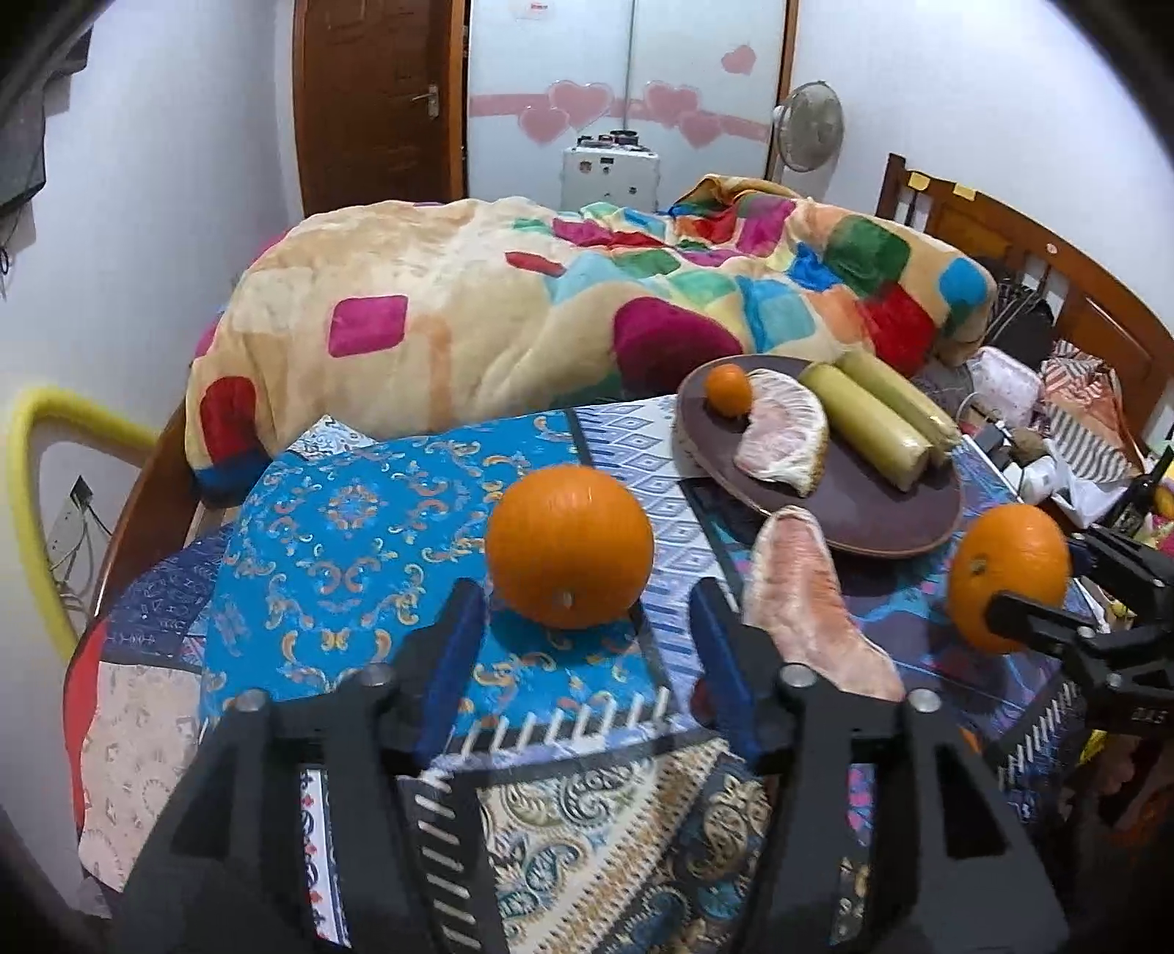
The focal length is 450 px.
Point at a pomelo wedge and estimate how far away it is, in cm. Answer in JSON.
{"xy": [786, 441], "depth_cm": 23.3}
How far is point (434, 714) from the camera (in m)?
0.070
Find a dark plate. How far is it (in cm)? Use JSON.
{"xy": [896, 514], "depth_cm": 21.5}
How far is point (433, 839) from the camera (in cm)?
10.7
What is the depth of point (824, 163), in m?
1.366
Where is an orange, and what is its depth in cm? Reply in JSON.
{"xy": [569, 547], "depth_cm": 14.0}
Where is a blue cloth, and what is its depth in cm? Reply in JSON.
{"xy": [331, 544], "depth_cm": 20.0}
